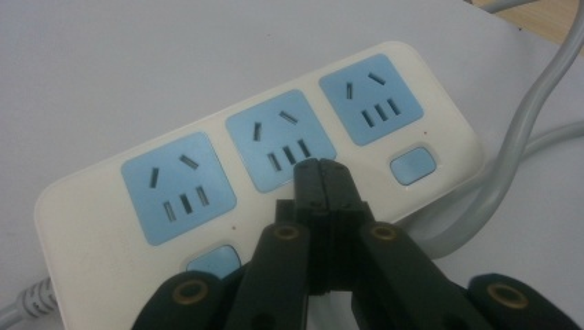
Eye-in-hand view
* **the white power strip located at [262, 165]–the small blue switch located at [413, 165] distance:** 59 millimeters
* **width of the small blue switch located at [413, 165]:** 11 millimeters
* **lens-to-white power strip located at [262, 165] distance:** 113 millimeters
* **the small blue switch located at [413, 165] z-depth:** 116 millimeters
